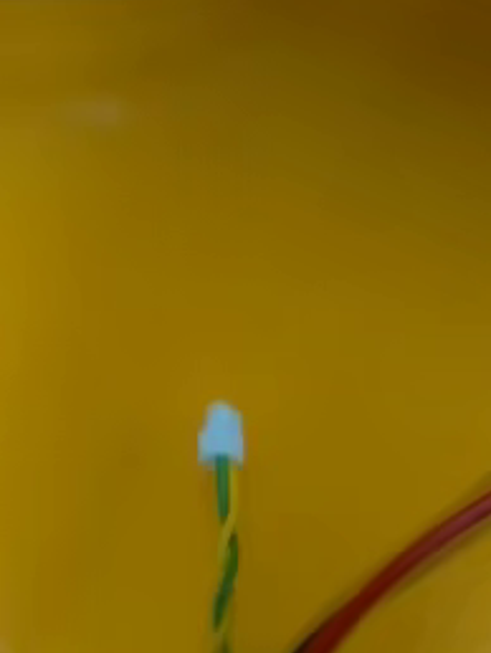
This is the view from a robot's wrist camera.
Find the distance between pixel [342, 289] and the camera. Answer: 11.3cm.
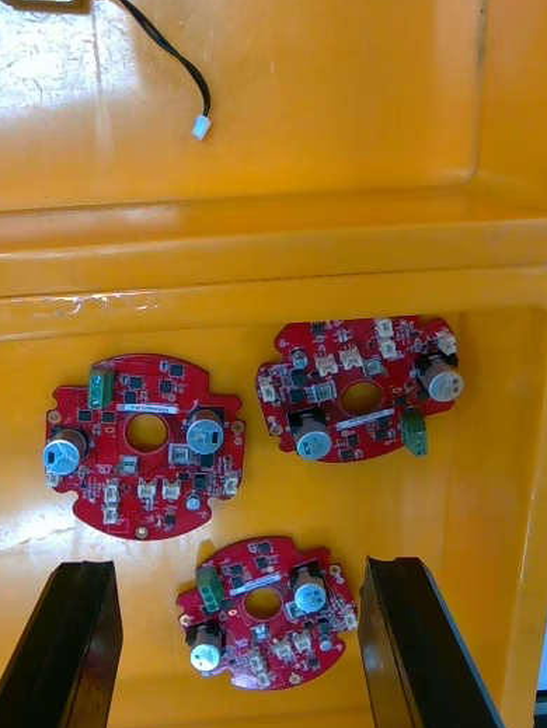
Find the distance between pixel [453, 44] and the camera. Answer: 21.1cm.
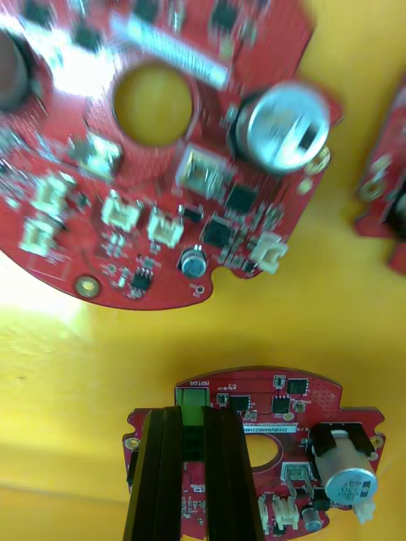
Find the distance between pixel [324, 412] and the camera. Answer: 11.6cm.
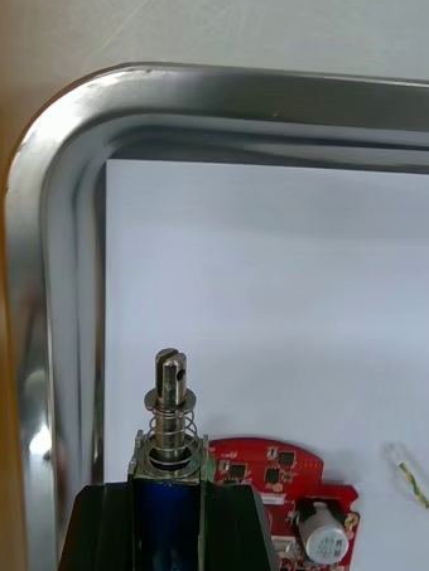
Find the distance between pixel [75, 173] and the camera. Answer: 13.4cm.
